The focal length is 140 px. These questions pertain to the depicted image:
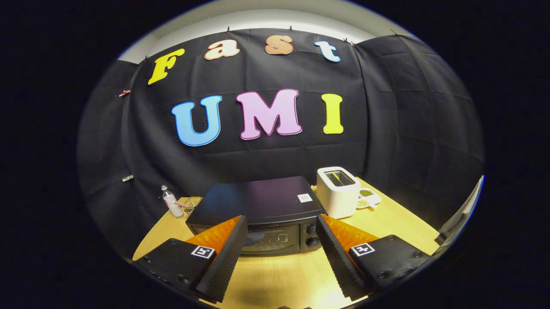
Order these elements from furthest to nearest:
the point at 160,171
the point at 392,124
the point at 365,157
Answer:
the point at 365,157, the point at 392,124, the point at 160,171

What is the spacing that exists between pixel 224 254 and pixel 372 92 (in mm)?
1210

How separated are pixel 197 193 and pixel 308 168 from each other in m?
0.706

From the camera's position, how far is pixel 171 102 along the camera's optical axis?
0.597 m

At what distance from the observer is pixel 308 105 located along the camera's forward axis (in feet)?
2.527

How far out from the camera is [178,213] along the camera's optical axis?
0.469m

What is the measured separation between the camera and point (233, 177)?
2.511 ft

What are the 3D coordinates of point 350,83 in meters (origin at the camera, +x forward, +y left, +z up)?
(0.790, -0.522, 0.648)

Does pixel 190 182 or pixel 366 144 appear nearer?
pixel 190 182

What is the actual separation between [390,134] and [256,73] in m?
1.019

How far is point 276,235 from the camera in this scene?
0.845 ft

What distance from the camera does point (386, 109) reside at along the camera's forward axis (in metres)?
0.735

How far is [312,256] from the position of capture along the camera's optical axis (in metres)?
0.293

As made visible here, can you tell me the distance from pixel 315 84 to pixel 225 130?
0.643 meters

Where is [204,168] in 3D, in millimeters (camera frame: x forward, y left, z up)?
(723, 425, -54)

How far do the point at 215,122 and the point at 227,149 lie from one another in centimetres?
19.2

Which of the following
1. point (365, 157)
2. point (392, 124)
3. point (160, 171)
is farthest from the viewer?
point (365, 157)

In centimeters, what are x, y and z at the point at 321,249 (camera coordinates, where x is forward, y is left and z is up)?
(31.4, -12.1, -29.8)

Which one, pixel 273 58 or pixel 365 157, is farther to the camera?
pixel 365 157

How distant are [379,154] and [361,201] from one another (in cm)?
59.9

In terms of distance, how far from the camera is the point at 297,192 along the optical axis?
0.350 m

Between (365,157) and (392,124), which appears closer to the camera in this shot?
(392,124)

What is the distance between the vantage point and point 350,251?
0.062 metres
